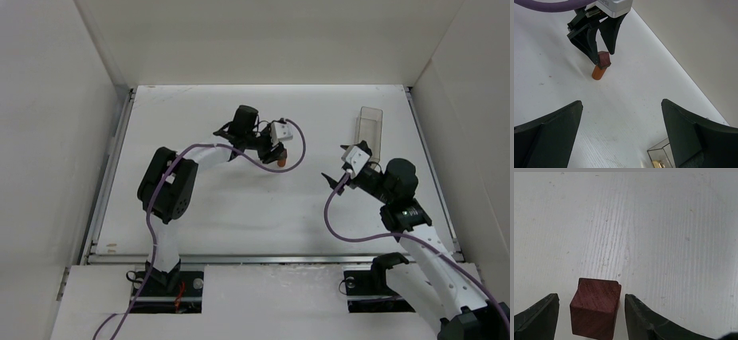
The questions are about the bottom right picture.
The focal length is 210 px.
### Determine whether the cube at pixel (595, 310) is wider than 0.6 inches. Answer yes or no.
yes

### So how far away from us is the cube at pixel (595, 310) in this picture, in inches?
approximately 5 inches

